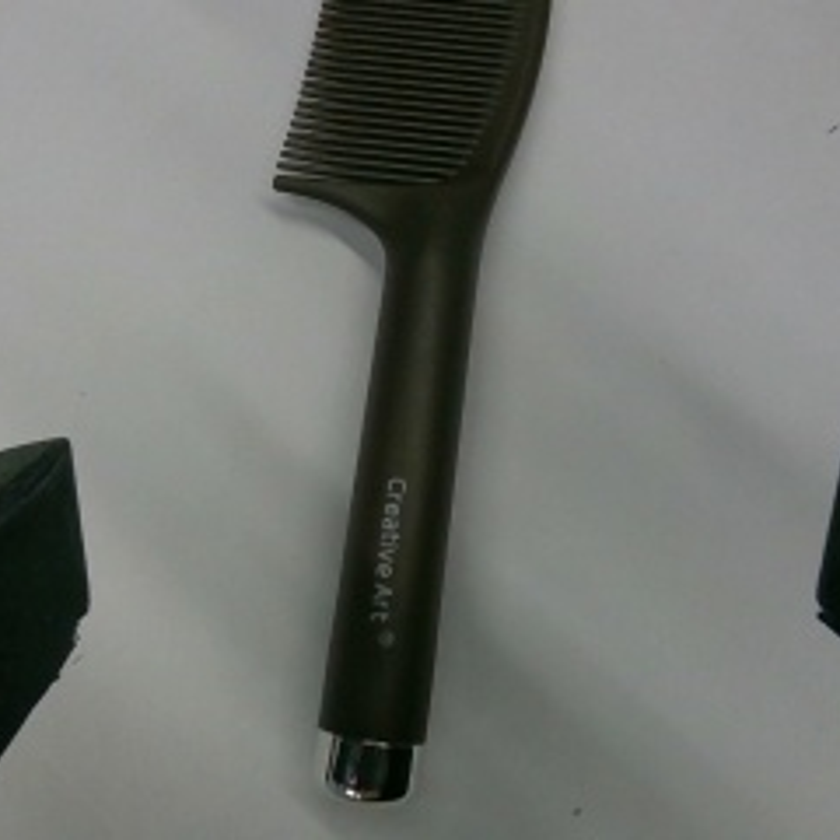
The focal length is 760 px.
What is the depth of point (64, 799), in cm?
14.0
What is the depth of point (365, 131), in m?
0.16
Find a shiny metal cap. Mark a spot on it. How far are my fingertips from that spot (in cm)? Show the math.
Where the fingertips would meet: pixel (447, 463), depth ≈ 11.2 cm
Shiny metal cap: pixel (369, 764), depth ≈ 12.3 cm
Forward = object depth − fingertip depth = 12.3 − 11.2 = 1.1 cm
Right of the fingertips ≈ -1.2 cm
Down from the fingertips ≈ 5.0 cm
Total distance = √(forward² + right² + down²) = √(1.1² + (-1.2)² + 5.0²) = 5.3 cm
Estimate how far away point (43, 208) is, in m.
0.16
